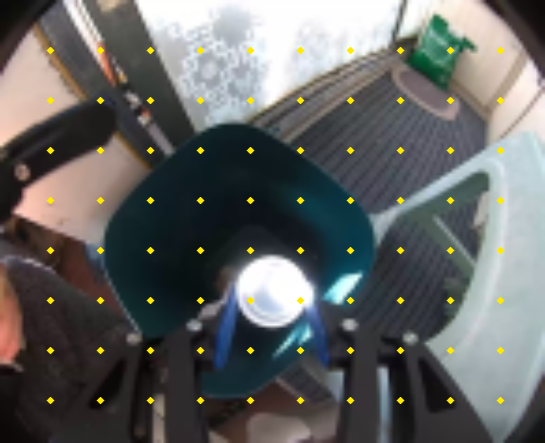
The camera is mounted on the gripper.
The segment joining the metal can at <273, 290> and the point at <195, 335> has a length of 5.6 centimetres.
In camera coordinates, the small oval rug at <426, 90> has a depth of 61.0 centimetres.
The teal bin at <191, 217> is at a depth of 29.3 centimetres.
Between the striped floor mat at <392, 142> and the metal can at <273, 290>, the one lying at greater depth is the striped floor mat.
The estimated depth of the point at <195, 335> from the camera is 7.0 centimetres.
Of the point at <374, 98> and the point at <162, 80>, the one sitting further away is the point at <374, 98>.
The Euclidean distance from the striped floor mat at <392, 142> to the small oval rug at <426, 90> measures 53.9 centimetres.
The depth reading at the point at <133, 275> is 19.5 centimetres.
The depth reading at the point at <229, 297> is 10.1 centimetres.
